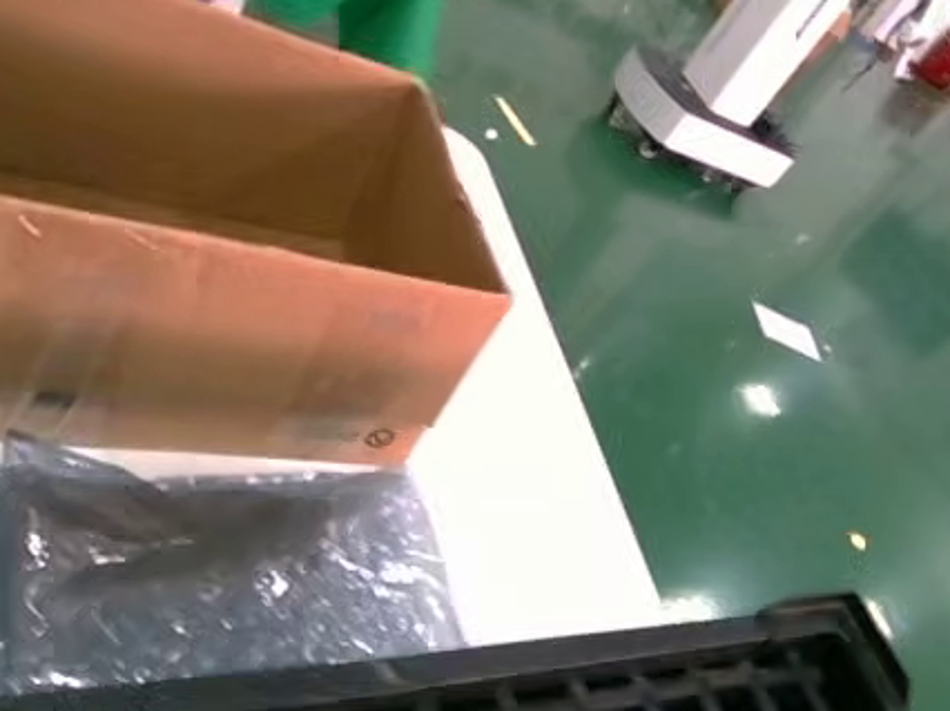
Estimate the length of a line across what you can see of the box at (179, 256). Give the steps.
True size ≈ 28.3 cm
Edges: (168, 445), (196, 1)
Size in pixels = √((196 - 168)² + (445 - 1)²) = 445 px
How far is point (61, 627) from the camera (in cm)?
41.1
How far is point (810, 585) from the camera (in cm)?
206.5
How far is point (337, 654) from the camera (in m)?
0.483
